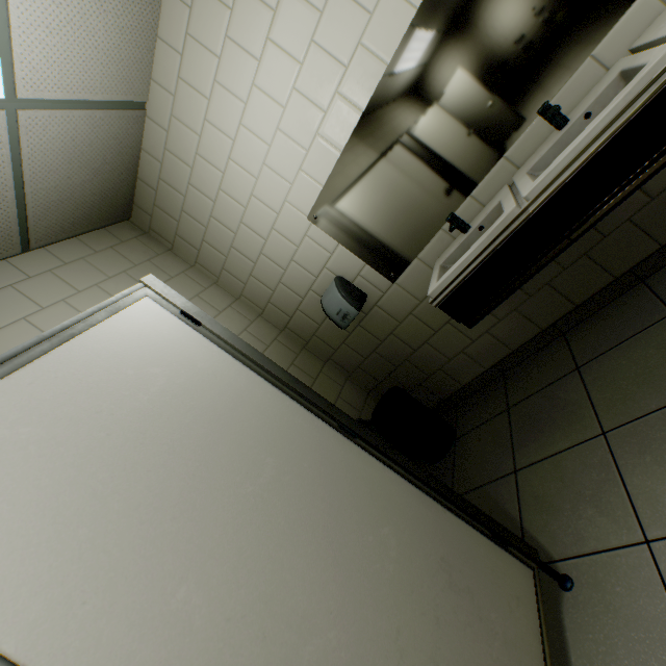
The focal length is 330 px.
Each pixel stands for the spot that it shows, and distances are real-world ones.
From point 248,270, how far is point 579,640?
284 cm

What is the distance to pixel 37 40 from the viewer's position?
162cm

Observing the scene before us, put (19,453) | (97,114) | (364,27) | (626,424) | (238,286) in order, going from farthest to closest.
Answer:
(238,286) > (97,114) > (364,27) > (626,424) > (19,453)

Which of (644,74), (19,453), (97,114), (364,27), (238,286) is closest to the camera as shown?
(19,453)

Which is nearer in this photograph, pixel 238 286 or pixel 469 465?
pixel 469 465

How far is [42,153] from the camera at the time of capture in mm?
1971

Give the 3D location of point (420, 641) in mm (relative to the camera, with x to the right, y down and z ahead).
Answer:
(235, 825, 891)

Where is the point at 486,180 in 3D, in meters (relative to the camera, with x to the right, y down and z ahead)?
(0.90, -0.89, 1.95)

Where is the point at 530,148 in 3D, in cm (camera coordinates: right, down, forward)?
(107, -100, 181)

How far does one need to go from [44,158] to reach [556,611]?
3419 millimetres

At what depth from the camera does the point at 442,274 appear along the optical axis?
1.98 m

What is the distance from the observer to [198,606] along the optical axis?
0.71 m

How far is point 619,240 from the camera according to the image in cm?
189

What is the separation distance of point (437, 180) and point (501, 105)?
1.50 ft

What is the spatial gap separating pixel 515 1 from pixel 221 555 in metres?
2.46

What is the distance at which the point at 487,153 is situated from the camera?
1882 millimetres

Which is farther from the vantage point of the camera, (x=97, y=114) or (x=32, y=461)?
(x=97, y=114)

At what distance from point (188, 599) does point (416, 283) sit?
216cm

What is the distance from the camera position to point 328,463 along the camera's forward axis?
1.09m

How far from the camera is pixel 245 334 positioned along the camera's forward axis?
2.84 metres

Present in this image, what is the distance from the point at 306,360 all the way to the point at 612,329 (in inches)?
85.2

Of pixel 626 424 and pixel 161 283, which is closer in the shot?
pixel 161 283

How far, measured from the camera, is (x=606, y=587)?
1188 millimetres
